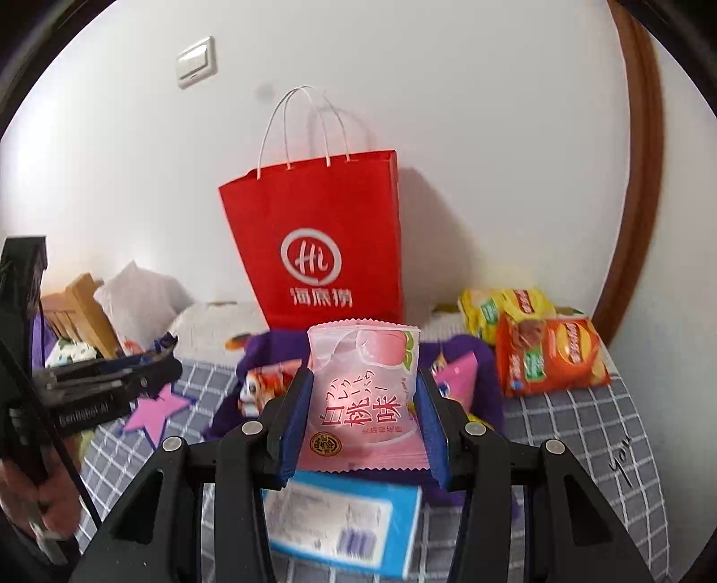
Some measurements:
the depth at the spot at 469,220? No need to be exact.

Approx. 0.41 m.

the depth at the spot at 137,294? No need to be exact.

Approx. 0.47 m.

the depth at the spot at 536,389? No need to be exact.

Approx. 0.30 m.

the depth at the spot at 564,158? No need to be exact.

Approx. 0.32 m.

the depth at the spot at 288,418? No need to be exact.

Approx. 0.08 m.

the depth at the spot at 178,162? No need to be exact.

Approx. 0.39 m.

